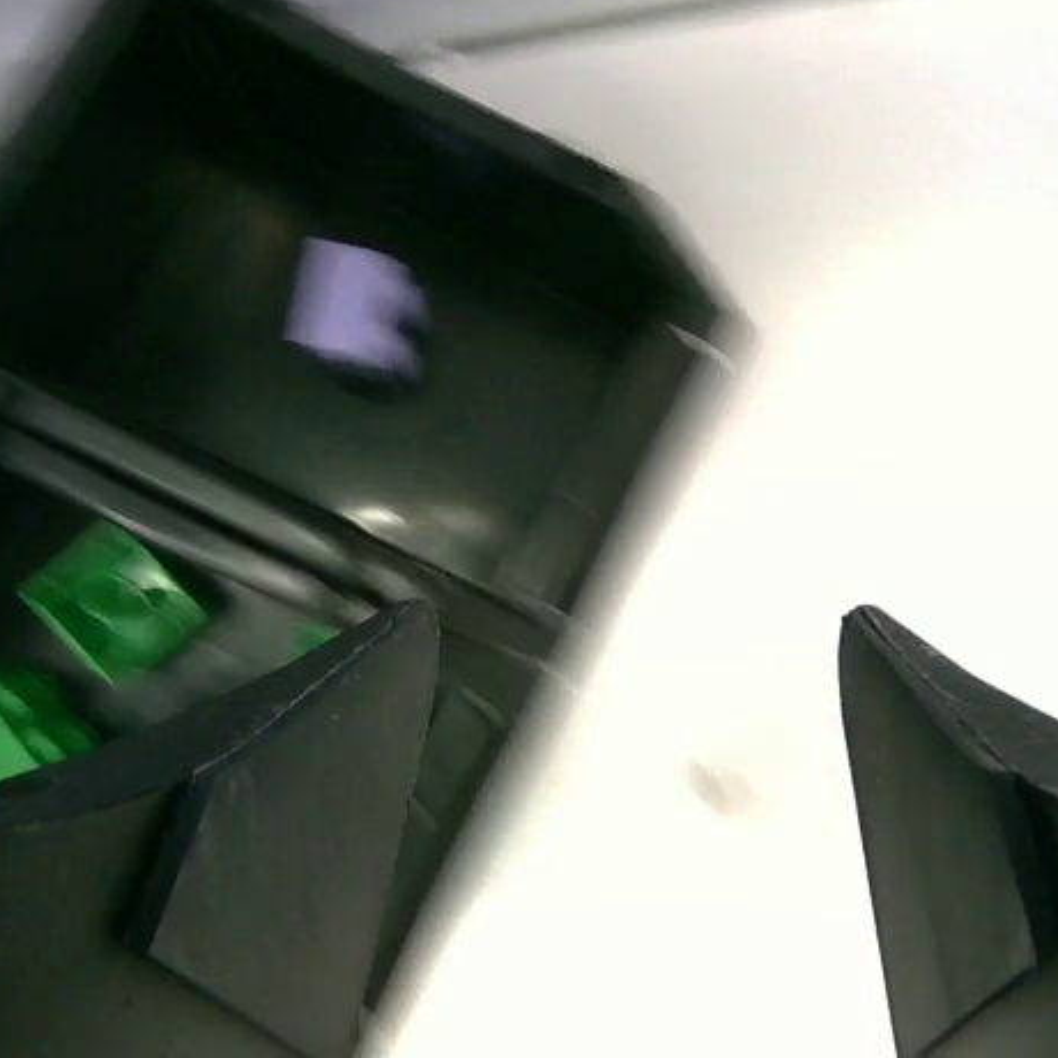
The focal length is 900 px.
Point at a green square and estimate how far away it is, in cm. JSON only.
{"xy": [104, 596], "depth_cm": 24.7}
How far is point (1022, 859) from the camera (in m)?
0.072
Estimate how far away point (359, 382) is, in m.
0.281
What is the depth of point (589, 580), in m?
0.253
